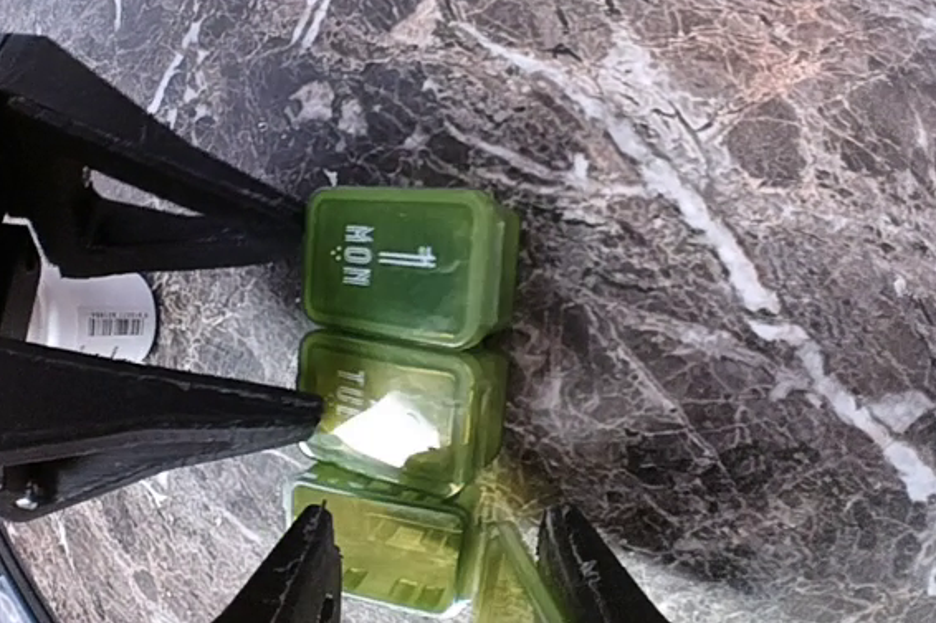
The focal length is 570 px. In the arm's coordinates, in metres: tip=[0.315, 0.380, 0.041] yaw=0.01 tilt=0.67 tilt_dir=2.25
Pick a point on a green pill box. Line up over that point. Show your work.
Green pill box: pixel (407, 263)
Spot straight below the gripper: (450, 523)
Gap right in the picture ≈ -0.008 m
Gap up in the picture ≈ 0.049 m
Picture right, in the arm's axes = (cos(yaw), sin(yaw)) = (cos(0.01), sin(0.01)) = (1.000, 0.010)
Picture up, in the arm's axes = (-sin(yaw), cos(yaw)) = (-0.010, 1.000)
Move = gap right × picture right + gap up × picture up = -0.008 × (1.000, 0.010) + 0.049 × (-0.010, 1.000) = (-0.008, 0.049) m
Goal = tip + move = (0.315, 0.380) + (-0.008, 0.049) = (0.307, 0.429) m
Length of the move = √((-0.008)² + 0.049²) = 0.050 m
Lined up to begin with (within 0.02 m)? 0.050 ≥ 0.02, so no
